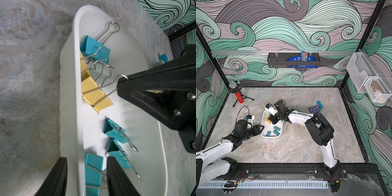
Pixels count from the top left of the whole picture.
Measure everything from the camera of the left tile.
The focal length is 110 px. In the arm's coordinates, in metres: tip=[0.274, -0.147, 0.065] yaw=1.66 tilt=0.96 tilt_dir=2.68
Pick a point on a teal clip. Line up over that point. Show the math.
Teal clip: pixel (94, 169)
Spot straight below the gripper: (61, 155)
Offset right in the image: about 0.038 m
Offset up in the image: about -0.017 m
Image right, in the arm's axes = (cos(yaw), sin(yaw)) = (cos(1.66), sin(1.66)) = (-0.089, 0.996)
Image up, in the arm's axes = (-sin(yaw), cos(yaw)) = (-0.996, -0.089)
Move = offset right * image right + offset up * image up = 0.038 * (-0.089, 0.996) + (-0.017) * (-0.996, -0.089) = (0.014, 0.039) m
Goal = tip + move = (0.274, -0.147) + (0.014, 0.039) = (0.288, -0.108) m
Distance to move = sqrt(0.014^2 + 0.039^2) = 0.041 m
Lined up before the move (within 0.02 m)? 0.041 >= 0.02, so no
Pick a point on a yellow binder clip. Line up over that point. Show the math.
Yellow binder clip: pixel (99, 100)
Spot straight below the gripper: (61, 155)
Offset right in the image: about 0.052 m
Offset up in the image: about 0.072 m
Image right, in the arm's axes = (cos(yaw), sin(yaw)) = (cos(1.66), sin(1.66)) = (-0.089, 0.996)
Image up, in the arm's axes = (-sin(yaw), cos(yaw)) = (-0.996, -0.089)
Move = offset right * image right + offset up * image up = 0.052 * (-0.089, 0.996) + 0.072 * (-0.996, -0.089) = (-0.076, 0.045) m
Goal = tip + move = (0.274, -0.147) + (-0.076, 0.045) = (0.198, -0.102) m
Distance to move = sqrt((-0.076)^2 + 0.045^2) = 0.088 m
Lined up before the move (within 0.02 m)? 0.088 >= 0.02, so no
